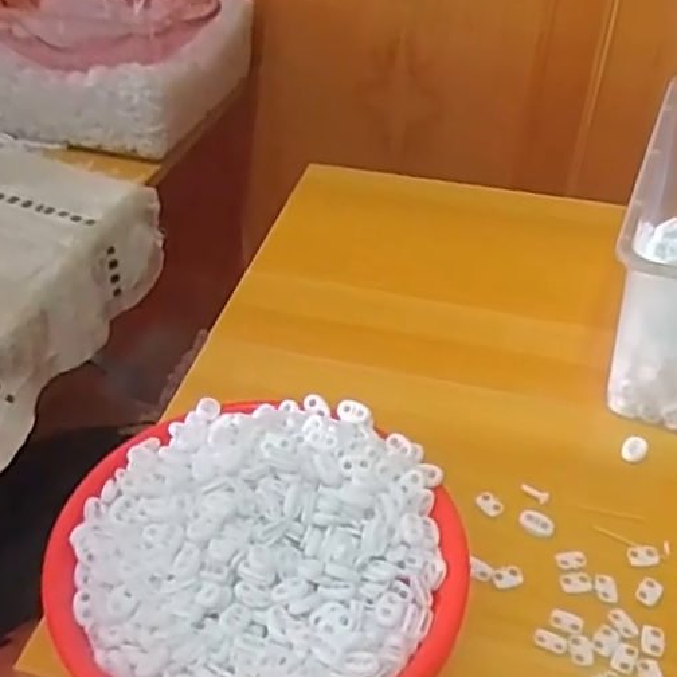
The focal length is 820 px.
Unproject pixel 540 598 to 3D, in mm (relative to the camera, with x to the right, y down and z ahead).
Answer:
(119, 154, 482)

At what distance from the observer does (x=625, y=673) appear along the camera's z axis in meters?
0.449

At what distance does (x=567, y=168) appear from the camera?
3.244 ft

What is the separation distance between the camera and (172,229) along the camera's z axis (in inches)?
43.62

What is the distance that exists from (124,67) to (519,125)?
0.445 m

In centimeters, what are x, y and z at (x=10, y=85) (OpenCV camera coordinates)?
(-32.5, -25.0, 81.9)

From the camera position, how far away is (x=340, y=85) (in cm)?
101.6

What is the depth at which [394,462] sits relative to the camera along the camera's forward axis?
20.10 inches

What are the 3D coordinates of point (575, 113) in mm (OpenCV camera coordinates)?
(262, -248, 945)

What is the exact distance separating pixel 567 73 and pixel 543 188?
0.450 ft

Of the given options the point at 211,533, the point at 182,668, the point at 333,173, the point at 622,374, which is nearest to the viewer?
the point at 182,668

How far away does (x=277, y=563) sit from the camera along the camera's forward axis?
466mm

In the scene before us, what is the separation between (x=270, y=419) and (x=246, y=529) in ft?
0.266

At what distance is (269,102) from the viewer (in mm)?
1053

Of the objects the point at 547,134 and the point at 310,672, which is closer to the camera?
the point at 310,672

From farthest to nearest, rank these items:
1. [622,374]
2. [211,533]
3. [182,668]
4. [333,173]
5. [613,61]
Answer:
[613,61] → [333,173] → [622,374] → [211,533] → [182,668]

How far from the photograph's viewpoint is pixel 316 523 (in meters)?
0.487

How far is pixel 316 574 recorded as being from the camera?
0.469 metres

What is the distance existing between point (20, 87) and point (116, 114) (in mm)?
100

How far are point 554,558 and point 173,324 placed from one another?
0.748 meters

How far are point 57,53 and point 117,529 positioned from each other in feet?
1.719

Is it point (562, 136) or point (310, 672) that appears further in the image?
point (562, 136)

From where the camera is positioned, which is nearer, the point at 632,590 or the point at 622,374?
the point at 632,590
